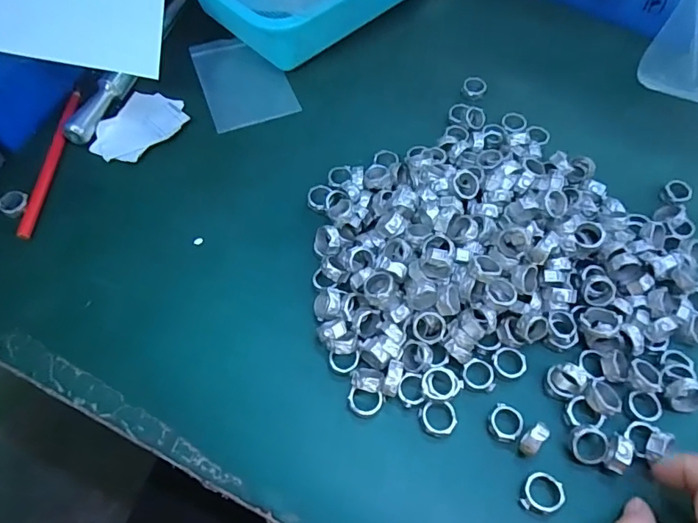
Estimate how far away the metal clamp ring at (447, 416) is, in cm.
31.1
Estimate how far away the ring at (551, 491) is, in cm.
29.0
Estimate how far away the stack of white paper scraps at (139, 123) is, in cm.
43.6
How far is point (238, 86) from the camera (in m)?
0.467
